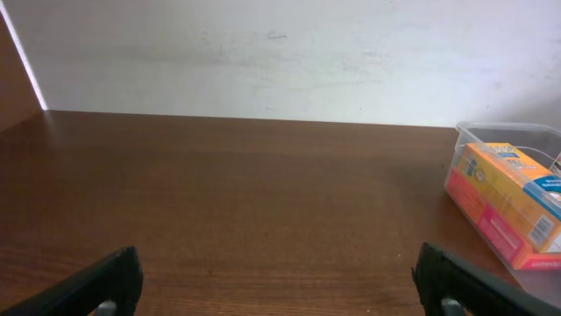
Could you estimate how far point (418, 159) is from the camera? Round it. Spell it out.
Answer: fifty centimetres
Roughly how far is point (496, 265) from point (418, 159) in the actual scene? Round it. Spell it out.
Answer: twenty-two centimetres
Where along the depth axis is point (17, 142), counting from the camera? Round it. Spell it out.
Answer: fifty-two centimetres
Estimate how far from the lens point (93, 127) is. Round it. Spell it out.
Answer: fifty-eight centimetres
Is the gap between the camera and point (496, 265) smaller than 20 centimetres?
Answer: no
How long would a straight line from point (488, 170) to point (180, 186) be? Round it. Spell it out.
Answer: forty centimetres
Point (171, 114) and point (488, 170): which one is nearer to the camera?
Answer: point (488, 170)
